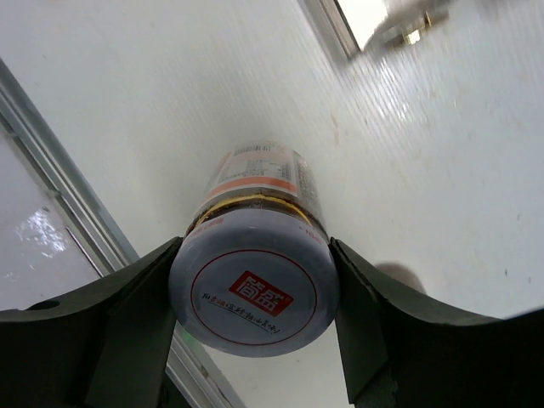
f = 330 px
(1) I need the actual distance from point (428,261) to the brownish jar at (255,184), not the on-screen one. [meters]
Solution: Approx. 0.224 m
(2) Which is the closer of the two, point (428,261) or the brownish jar at (255,184)?
Solution: The brownish jar at (255,184)
(3) What is the distance between the camera and point (204,93), in meters?
Solution: Approx. 0.275 m
(4) I'm trying to tell which is farther from the camera, point (138,367) or point (470,161).
Solution: Point (470,161)
(5) What's the depth to point (439,321), in meters?
Solution: Approx. 0.059 m
